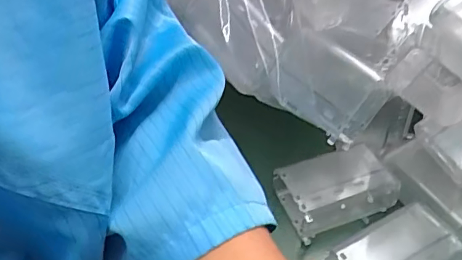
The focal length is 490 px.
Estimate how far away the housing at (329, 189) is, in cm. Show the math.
Endpoints: (285, 211), (385, 167)
True size ≈ 6.0 cm
Size in the image = √((385 - 285)² + (211 - 167)²) = 109 px
Distance from the camera = focal length × true size / size in the image = 490 × 6.0 / 109 = 27.0 cm
